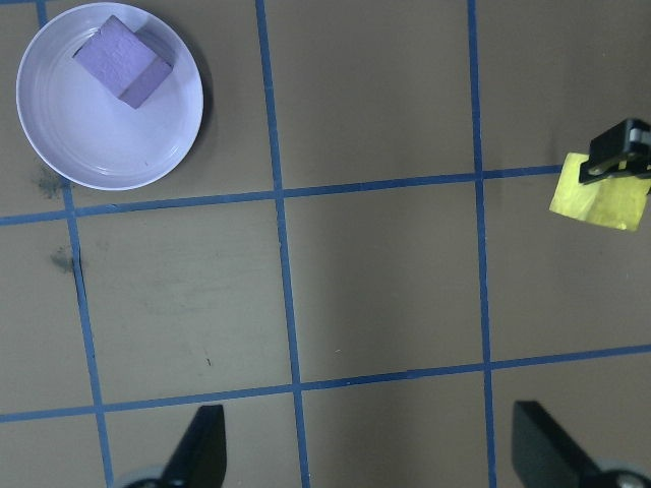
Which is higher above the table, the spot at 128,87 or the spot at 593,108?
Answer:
the spot at 128,87
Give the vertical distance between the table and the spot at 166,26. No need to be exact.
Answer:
2 centimeters
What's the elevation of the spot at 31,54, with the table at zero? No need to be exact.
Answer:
2 centimeters
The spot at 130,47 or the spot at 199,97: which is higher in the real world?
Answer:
the spot at 130,47
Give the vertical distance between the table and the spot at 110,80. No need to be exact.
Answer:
6 centimeters
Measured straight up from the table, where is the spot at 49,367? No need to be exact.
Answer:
0 centimeters
